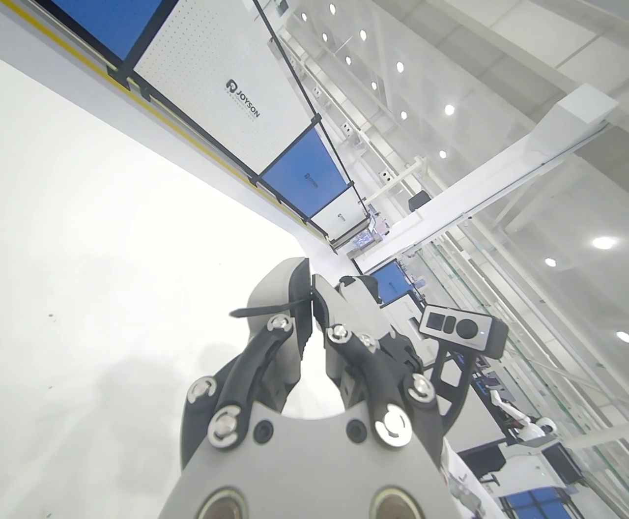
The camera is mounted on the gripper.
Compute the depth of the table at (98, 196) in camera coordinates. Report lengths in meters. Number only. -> 0.2
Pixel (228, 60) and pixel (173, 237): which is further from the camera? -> pixel (228, 60)
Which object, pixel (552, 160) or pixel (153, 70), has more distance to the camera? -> pixel (552, 160)
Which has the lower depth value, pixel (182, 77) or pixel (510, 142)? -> pixel (182, 77)
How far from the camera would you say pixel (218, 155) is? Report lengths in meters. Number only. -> 2.0
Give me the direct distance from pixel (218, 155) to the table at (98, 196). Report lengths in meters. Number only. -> 2.1
